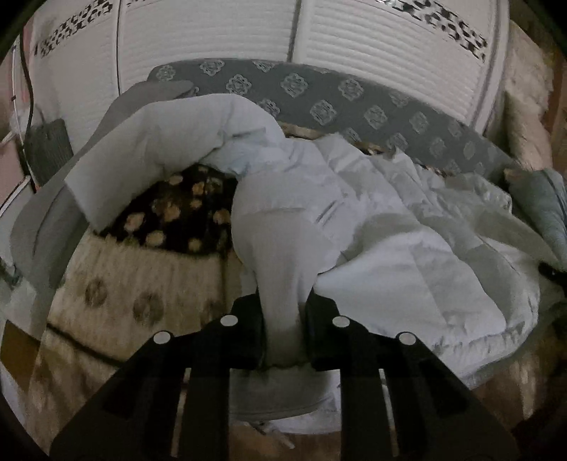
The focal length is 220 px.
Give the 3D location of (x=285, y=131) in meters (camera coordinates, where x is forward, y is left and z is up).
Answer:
(0.551, -0.006, 0.260)

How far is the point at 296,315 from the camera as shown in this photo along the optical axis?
91 millimetres

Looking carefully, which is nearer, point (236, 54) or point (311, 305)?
point (311, 305)

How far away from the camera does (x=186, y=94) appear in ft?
1.597

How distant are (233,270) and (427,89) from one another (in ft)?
3.508

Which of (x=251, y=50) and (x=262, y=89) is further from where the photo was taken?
(x=251, y=50)

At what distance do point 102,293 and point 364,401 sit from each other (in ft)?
1.023

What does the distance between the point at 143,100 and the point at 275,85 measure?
0.383 meters

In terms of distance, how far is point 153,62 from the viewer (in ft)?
2.274

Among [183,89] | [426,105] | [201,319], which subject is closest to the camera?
[201,319]

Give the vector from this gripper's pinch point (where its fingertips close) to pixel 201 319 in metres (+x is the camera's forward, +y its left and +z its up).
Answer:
(0.091, 0.093, -0.069)

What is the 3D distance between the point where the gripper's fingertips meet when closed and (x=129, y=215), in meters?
0.315

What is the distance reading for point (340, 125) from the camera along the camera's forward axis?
2.015ft

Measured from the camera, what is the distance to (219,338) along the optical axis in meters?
0.068

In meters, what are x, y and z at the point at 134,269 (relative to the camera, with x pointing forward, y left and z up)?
(0.245, 0.201, -0.057)

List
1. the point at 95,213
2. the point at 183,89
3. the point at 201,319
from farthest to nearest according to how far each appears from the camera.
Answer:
the point at 183,89 → the point at 95,213 → the point at 201,319

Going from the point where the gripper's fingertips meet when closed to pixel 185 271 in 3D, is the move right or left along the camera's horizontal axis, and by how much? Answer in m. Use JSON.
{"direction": "left", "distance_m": 0.126}

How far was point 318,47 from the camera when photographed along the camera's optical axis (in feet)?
2.121

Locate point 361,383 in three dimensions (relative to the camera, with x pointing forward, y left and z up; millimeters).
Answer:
(48, -22, -44)

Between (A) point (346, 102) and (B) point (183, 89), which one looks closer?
(B) point (183, 89)

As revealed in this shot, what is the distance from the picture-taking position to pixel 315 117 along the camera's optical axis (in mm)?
606

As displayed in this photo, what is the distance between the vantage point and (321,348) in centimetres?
6.8

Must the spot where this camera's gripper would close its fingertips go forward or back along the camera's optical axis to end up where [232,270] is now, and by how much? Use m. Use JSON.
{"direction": "forward", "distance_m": 0.142}

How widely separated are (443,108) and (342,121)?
2.121 feet

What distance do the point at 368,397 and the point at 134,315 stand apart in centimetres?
26.5

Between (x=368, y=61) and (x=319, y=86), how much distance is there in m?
0.362

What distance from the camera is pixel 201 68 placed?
0.537m
